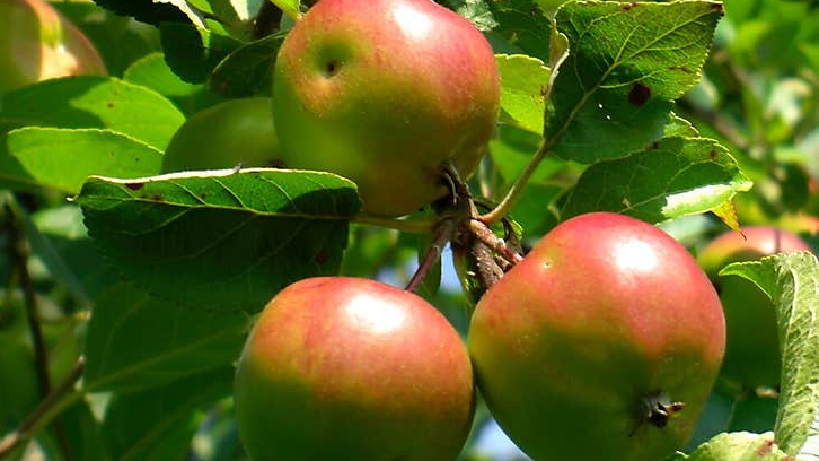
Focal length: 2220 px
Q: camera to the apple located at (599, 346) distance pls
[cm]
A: It's roughly 51.1cm from the lens.
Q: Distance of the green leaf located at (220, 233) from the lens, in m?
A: About 0.559m.
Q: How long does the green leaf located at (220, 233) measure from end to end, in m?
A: Probably 0.064m.
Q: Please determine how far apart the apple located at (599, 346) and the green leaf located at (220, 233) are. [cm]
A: It comes to 10.4cm.
